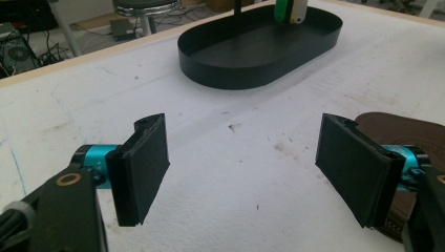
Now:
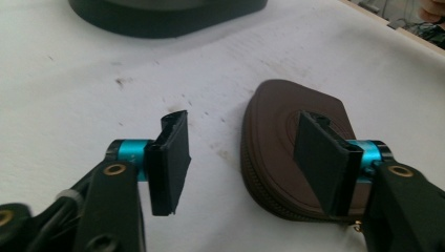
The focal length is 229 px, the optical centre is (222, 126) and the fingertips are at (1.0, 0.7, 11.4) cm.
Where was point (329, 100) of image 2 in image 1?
[424, 125]
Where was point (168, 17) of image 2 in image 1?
[259, 70]
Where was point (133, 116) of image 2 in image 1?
[248, 154]
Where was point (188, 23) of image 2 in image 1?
[274, 72]
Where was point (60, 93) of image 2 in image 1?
[193, 140]
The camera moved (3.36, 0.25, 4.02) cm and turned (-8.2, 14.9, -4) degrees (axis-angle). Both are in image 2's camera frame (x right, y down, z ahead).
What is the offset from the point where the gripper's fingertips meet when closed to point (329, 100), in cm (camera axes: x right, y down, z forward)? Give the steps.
Same point in image 1: (424, 125)
Lens distortion: too large to triangulate
Estimated depth ≈ 18.8 cm
Right of the camera = (x - centre x) · depth / focal length = (329 - 222) · 18.8 / 229 = 8.8 cm
Down from the camera = (y - centre y) · depth / focal length = (100 - 126) · 18.8 / 229 = -2.1 cm
Offset = (right, down, depth) - fingertips = (8.8, -2.1, 18.8) - (1.0, 0.7, 11.4) = (7.8, -2.8, 7.4) cm
Between the fingers? no
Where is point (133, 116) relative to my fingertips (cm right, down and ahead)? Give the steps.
Same point in image 1: (248, 154)
Lens distortion: small
Corrected for the turn = (248, 154) rotated by (8.2, -14.9, 4) degrees = (187, 121)
Shift in x = 187 - 133 = 54 px
Pixels from centre = 187 - 222 = -35 px
Depth = (focal length · move right - pixels from centre · move ahead) / shift = (229 · 3.36 - (-35) · 4.02) / 54 = (769.44 - (-140.7)) / 54 = 910.14 / 54 = 16.9 cm
Right of the camera = (x - centre x) · depth / focal length = (133 - 222) · 16.9 / 229 = -6.6 cm
Down from the camera = (y - centre y) · depth / focal length = (116 - 126) · 16.9 / 229 = -0.7 cm
Offset = (right, down, depth) - fingertips = (-6.6, -0.7, 16.9) - (1.0, 0.7, 11.4) = (-7.6, -1.4, 5.5) cm
Between the fingers? no
